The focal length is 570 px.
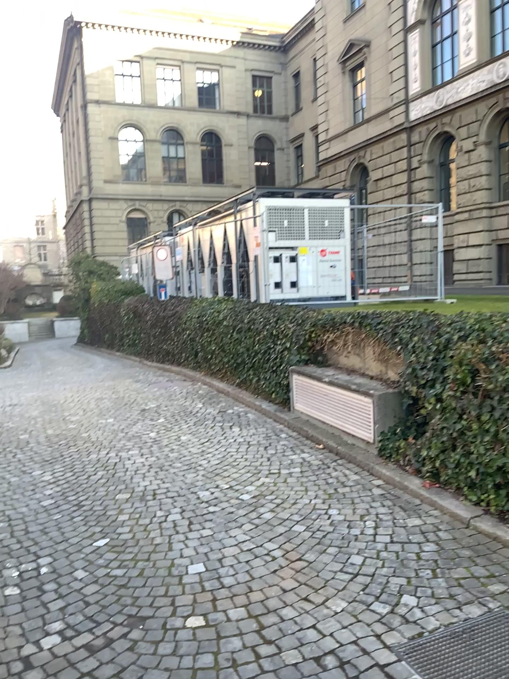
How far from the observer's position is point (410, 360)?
4.69 metres

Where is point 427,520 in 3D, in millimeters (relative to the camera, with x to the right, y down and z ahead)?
(1122, 1214, 3658)

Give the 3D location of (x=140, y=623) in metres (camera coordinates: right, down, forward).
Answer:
(-0.55, 1.43, 2.77)

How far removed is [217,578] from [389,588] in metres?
0.93

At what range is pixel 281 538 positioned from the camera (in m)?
3.57

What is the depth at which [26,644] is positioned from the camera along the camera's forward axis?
2652mm

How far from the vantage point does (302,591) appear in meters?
2.96

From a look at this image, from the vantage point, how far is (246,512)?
4.00 m

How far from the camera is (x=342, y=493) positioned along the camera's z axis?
422 centimetres

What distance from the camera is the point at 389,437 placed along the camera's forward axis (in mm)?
4742

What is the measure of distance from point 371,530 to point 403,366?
1660mm

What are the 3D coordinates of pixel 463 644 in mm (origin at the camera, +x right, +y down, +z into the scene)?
(923, 1369, 2479)

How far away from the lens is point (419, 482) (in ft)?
13.9

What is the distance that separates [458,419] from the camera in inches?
156
